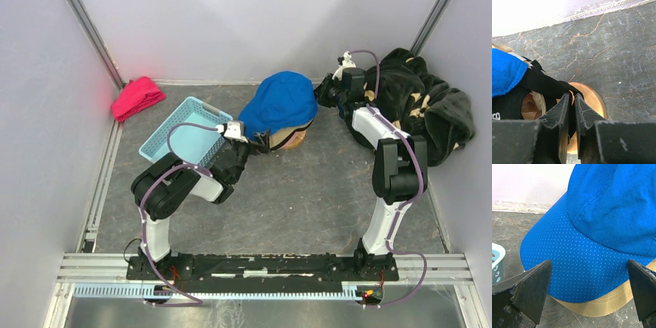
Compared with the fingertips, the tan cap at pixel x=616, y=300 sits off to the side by 3.0 cm to the right.
